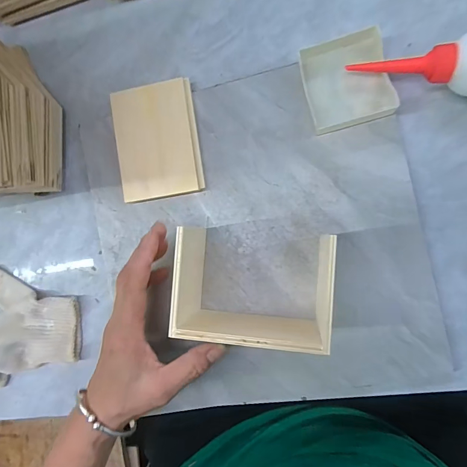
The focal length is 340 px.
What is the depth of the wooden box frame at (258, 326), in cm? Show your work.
Edge pixels: (171, 290), (334, 290)
Actual span ≈ 13.5 cm
Apparent span = 334 - 171 = 163 px
Distance = focal length * actual span / apparent span = 340 * 13.5 / 163 = 28.2 cm
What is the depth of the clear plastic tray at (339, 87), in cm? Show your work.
Edge pixels: (335, 39), (360, 124)
Actual span ≈ 7.9 cm
Apparent span = sqrt((360 - 335)^2 + (124 - 39)^2) = 89 px
Distance = focal length * actual span / apparent span = 340 * 7.9 / 89 = 30.2 cm
